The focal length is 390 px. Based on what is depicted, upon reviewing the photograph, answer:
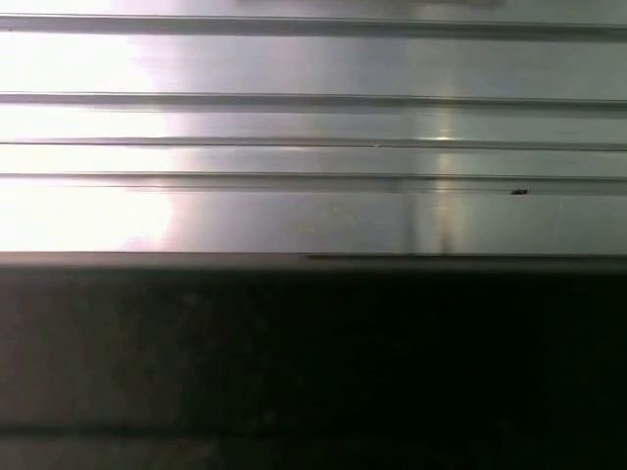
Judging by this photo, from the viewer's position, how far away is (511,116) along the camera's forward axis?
198 millimetres

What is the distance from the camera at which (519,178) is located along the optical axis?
20.3cm

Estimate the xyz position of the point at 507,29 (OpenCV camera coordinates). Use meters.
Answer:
(0.101, -0.107, 0.197)

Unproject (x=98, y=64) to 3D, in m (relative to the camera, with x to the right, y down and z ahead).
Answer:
(-0.108, -0.089, 0.195)

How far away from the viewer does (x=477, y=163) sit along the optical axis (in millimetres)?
202

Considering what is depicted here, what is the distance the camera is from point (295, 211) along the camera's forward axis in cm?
20.2

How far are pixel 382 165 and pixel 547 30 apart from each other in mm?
109

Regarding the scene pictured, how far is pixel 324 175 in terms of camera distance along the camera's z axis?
0.663 feet

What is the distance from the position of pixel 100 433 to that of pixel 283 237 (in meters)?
0.119

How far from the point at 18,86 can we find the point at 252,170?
0.126 meters

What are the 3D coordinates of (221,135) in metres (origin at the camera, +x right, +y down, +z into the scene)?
(-0.046, -0.053, 0.198)

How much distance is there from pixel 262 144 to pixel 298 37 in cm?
5.7

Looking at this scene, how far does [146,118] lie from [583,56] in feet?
0.742

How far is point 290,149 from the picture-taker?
0.657 feet

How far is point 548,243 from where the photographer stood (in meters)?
0.202

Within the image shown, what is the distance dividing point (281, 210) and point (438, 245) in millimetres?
83

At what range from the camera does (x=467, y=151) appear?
20.1 cm

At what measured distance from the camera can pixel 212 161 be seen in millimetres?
200
